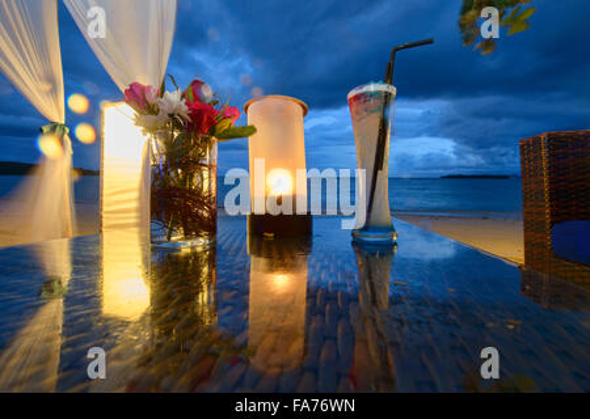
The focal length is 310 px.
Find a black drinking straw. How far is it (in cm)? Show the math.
Location: (383, 119)
Opposite edges: (367, 223), (404, 43)
Apparent size = √((404 − 367)² + (223 − 43)²) = 184 px
True size ≈ 20.6 cm
Depth = focal length × true size / apparent size = 310 × 20.6 / 184 = 34.7 cm
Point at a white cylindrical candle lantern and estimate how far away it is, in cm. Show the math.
Location: (278, 166)
Opposite edges: (275, 96), (281, 235)
Apparent size = √((281 − 275)² + (235 − 96)²) = 139 px
True size ≈ 18.7 cm
Depth = focal length × true size / apparent size = 310 × 18.7 / 139 = 41.7 cm
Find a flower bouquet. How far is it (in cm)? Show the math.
Location: (184, 157)
Opposite edges: (171, 76), (186, 245)
Apparent size = √((186 − 171)² + (245 − 76)²) = 170 px
True size ≈ 17.2 cm
Depth = focal length × true size / apparent size = 310 × 17.2 / 170 = 31.4 cm
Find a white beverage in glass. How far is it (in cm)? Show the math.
Location: (366, 160)
Opposite edges: (370, 83), (375, 244)
Apparent size = √((375 − 370)² + (244 − 83)²) = 161 px
True size ≈ 18.2 cm
Depth = focal length × true size / apparent size = 310 × 18.2 / 161 = 35.0 cm
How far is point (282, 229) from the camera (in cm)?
40.2
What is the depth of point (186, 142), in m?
0.315
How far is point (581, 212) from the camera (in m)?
0.578
